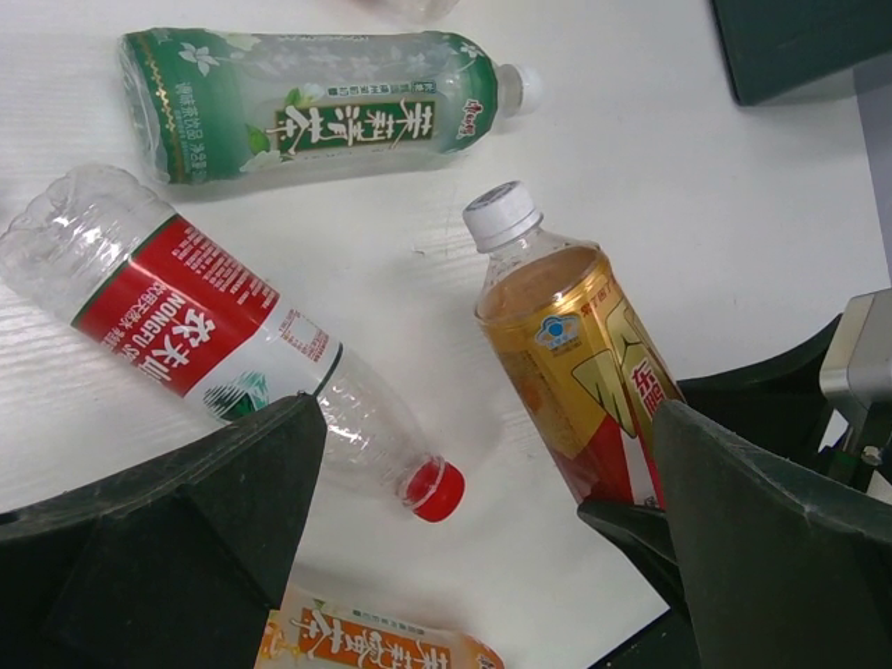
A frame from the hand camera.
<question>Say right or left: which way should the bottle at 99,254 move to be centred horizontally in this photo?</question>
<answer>right</answer>
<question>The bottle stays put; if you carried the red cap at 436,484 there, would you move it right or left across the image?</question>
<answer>left</answer>
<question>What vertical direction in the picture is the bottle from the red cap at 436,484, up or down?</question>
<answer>up</answer>
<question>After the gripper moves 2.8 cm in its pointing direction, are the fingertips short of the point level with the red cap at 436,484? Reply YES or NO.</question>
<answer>YES</answer>
